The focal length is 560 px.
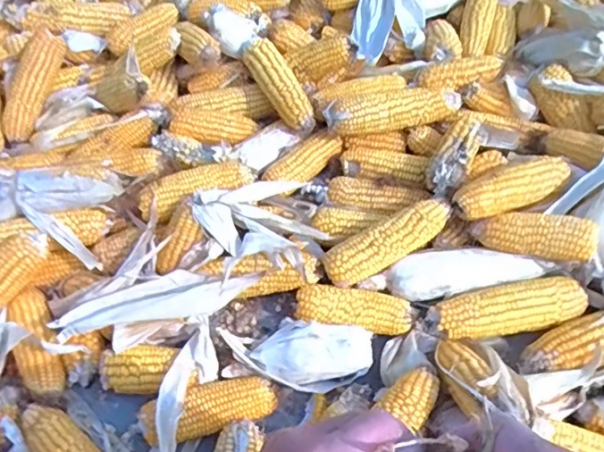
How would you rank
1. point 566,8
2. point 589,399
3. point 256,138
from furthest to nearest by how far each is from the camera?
point 566,8 > point 256,138 > point 589,399

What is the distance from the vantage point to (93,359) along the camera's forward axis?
1.993ft

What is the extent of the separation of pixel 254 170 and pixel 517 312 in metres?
0.362

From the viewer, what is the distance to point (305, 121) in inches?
29.50

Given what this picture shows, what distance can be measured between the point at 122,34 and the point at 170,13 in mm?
83

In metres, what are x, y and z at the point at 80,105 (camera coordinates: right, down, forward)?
(-0.319, -0.173, 0.801)

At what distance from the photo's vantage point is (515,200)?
0.650 metres

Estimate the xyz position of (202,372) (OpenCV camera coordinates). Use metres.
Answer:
(-0.105, 0.155, 0.587)

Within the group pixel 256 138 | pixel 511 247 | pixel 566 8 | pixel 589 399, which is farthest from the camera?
pixel 566 8

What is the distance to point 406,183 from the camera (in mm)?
720

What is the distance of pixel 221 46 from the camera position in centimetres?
83.5

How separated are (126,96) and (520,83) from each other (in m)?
0.571

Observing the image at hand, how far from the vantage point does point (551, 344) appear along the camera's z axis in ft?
1.935

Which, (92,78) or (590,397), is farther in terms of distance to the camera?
(92,78)

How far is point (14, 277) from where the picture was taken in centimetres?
61.0

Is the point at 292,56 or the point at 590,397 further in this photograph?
the point at 292,56

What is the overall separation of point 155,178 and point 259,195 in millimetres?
128

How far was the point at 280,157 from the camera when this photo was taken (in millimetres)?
756

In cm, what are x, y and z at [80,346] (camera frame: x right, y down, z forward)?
(-23.8, 12.9, 59.8)

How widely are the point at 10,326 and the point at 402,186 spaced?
1.546ft

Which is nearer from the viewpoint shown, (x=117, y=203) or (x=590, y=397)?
(x=590, y=397)

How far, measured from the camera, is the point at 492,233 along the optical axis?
2.113 feet

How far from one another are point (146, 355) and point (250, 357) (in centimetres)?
11.1
